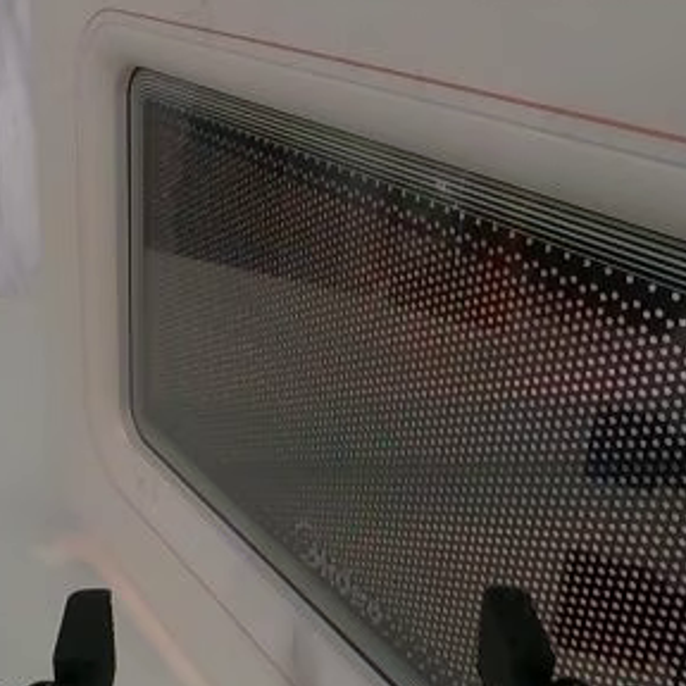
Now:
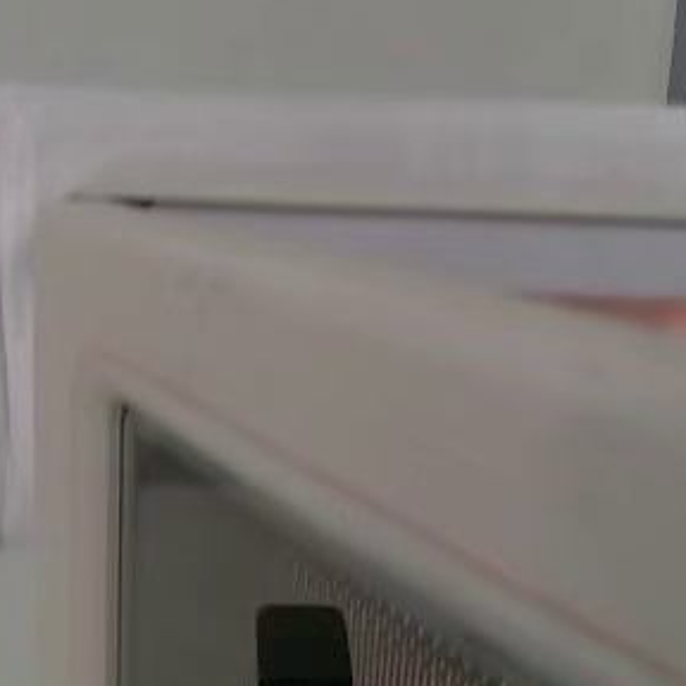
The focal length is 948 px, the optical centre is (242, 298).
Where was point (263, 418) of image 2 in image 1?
[287, 30]
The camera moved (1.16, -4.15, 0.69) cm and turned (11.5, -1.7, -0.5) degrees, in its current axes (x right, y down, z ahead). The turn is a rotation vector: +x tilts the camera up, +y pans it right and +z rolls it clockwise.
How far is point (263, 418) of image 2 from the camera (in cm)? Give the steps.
Same point in image 1: (287, 30)
Lens distortion: small
Without the rotation = (287, 30) rotated by (-11.5, 1.7, 0.5) degrees = (315, 227)
Shift in y = 227 - 418 = -191 px
Pixels from centre = 227 - 298 = -71 px
Depth = (focal length * move down - pixels from centre * move ahead) / shift = (948 * (-4.15) - (-71) * 0.69) / (-191) = (-3934.2 - (-48.99)) / (-191) = -3885.21 / (-191) = 20.3 cm
